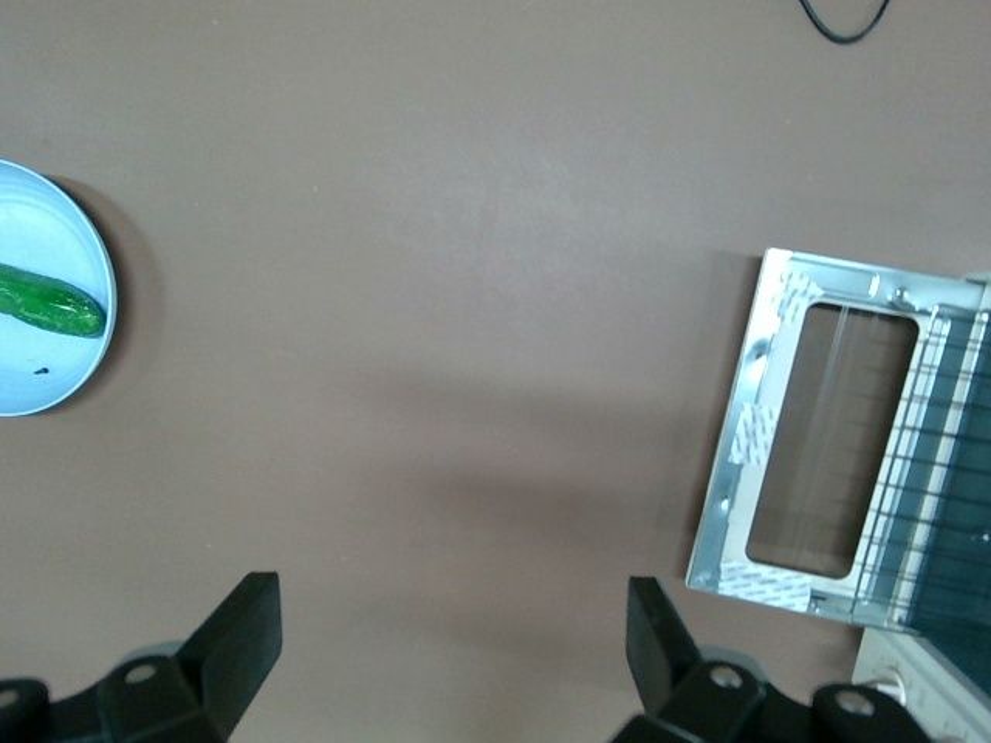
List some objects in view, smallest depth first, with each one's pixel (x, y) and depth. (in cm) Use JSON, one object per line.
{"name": "green pepper", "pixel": [48, 304], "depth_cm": 51.3}
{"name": "light blue plate", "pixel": [44, 231], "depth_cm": 53.5}

